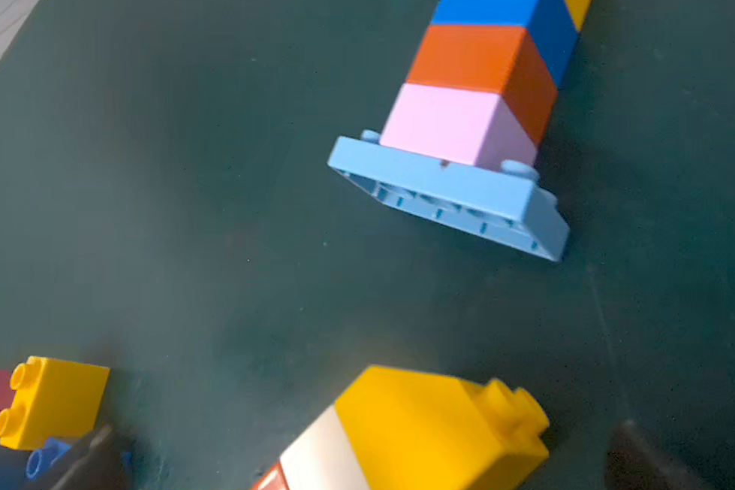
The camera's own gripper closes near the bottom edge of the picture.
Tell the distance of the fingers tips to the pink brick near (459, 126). 81 mm
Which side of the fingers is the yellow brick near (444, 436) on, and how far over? Right: 19 mm
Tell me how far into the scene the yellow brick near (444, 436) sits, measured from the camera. 102 mm
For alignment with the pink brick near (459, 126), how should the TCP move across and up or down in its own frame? Right: 29 mm and up: 38 mm
